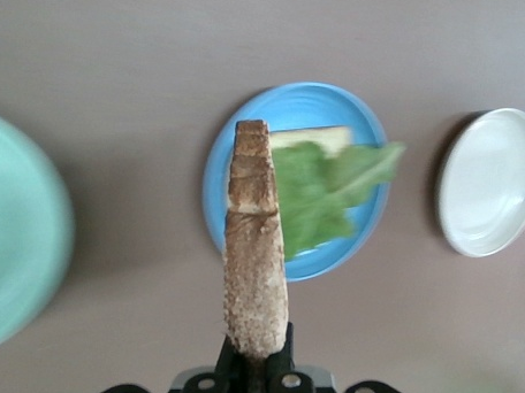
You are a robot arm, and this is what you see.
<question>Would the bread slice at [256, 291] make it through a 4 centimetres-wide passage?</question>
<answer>yes</answer>
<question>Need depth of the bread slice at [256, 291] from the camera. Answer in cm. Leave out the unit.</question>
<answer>12.9</answer>
